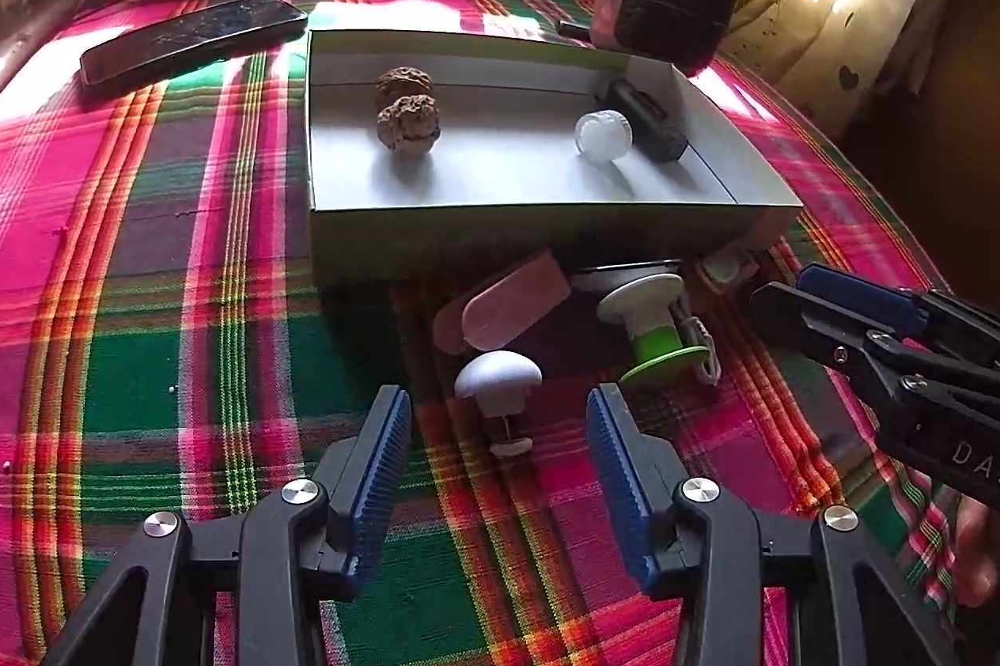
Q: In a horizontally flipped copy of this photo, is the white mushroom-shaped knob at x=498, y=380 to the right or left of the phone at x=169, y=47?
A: Left.
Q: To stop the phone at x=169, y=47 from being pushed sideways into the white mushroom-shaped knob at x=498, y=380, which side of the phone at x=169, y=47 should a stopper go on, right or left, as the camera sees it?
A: Right.
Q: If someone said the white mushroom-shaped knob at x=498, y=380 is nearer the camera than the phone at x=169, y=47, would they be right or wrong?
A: Right.
